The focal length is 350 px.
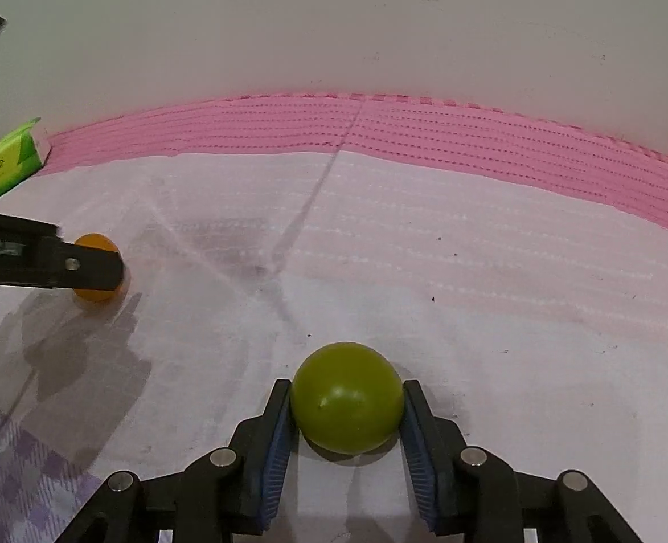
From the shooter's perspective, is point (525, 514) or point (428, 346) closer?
point (525, 514)

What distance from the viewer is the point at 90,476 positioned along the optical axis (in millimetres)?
99

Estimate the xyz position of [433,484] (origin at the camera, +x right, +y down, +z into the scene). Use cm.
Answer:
(2.3, 4.9, 6.8)

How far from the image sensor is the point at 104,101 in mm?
394

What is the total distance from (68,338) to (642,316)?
0.319m

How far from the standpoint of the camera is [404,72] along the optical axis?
33.0 cm

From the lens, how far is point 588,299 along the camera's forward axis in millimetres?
151

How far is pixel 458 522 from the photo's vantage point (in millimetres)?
59

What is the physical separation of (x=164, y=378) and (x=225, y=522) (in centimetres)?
8.8

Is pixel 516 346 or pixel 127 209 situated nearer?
pixel 516 346

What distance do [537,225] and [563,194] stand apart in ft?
0.204

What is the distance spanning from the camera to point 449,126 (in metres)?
0.294

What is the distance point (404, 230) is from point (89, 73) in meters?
0.511

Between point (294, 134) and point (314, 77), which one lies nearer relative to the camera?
point (294, 134)

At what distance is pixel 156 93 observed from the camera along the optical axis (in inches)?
15.09

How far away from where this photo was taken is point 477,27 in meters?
0.277

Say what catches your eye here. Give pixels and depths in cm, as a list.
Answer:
- green round fruit (346, 398): 9.7 cm

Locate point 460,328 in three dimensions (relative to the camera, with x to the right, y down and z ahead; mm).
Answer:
(55, 24, 144)
